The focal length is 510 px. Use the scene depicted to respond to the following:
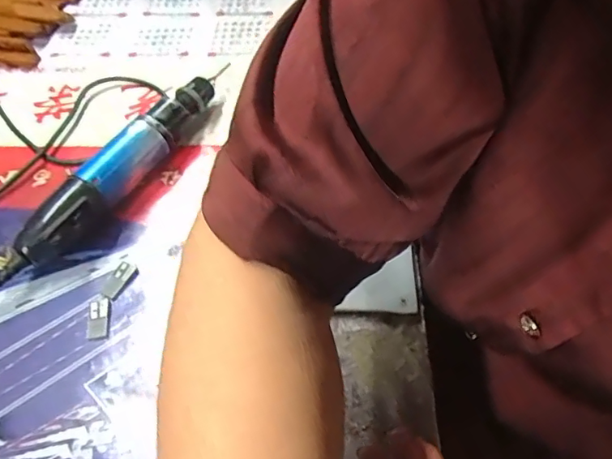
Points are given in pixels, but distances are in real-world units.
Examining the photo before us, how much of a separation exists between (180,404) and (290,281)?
58mm

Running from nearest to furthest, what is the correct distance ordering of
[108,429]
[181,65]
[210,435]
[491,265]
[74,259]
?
1. [210,435]
2. [491,265]
3. [108,429]
4. [74,259]
5. [181,65]

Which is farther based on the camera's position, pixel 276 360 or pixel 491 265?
pixel 491 265

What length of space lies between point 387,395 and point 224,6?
1.540 feet

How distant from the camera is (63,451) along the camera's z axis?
0.319m

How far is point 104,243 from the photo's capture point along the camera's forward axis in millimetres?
400

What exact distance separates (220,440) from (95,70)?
47.0 cm

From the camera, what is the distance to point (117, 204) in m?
0.411

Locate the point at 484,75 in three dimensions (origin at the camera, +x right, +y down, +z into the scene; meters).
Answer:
(0.063, -0.054, 0.178)

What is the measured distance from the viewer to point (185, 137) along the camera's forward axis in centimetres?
45.5

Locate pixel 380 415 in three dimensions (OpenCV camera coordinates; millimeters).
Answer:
(47, 116, 319)

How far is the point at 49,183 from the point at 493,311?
0.375 m

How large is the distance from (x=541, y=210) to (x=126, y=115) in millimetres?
388

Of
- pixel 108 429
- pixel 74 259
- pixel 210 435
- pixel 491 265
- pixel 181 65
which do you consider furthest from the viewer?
pixel 181 65

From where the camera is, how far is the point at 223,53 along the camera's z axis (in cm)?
54.1

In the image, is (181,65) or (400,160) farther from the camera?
(181,65)

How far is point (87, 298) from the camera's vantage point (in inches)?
14.89

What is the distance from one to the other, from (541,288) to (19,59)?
547mm

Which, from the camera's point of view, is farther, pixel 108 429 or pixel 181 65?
pixel 181 65

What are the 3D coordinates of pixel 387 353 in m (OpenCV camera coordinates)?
(0.054, 0.082, 0.341)

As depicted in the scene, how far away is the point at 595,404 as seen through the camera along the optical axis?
11.75 inches

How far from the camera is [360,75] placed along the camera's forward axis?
0.179 meters

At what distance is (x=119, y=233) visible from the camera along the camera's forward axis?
40.6 cm
